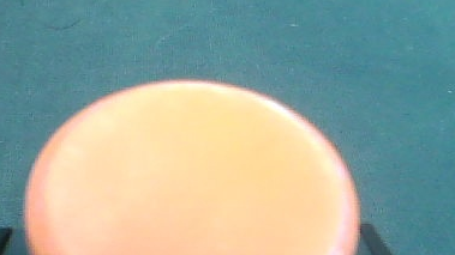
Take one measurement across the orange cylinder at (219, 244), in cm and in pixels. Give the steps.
Physical span ≈ 4.4 cm
Edges: (28, 244), (357, 244)
Apparent span = 357 - 28 = 329 px
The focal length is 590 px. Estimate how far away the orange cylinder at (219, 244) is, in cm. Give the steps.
Distance = focal length × physical span / apparent span = 590 × 4.4 / 329 = 7.9 cm
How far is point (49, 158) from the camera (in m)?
0.092
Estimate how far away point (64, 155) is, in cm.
9.1
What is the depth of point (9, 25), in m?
0.672
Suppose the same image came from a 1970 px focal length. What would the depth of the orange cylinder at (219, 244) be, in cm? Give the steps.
Distance = focal length × physical span / apparent span = 1970 × 4.4 / 329 = 26.3 cm
